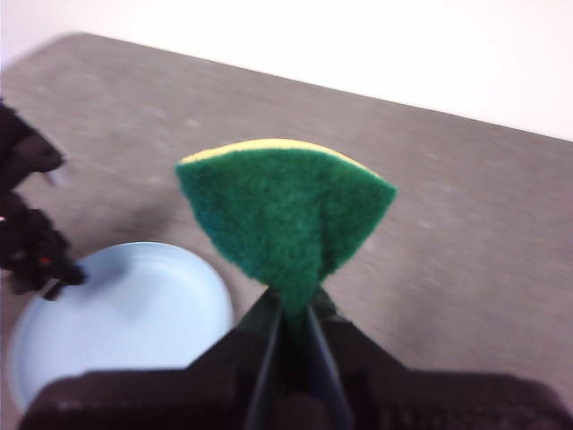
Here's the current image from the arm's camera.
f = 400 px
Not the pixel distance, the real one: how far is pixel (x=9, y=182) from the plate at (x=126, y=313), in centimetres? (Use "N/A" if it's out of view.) 18 centimetres
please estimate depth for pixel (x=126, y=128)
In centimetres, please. 67 centimetres
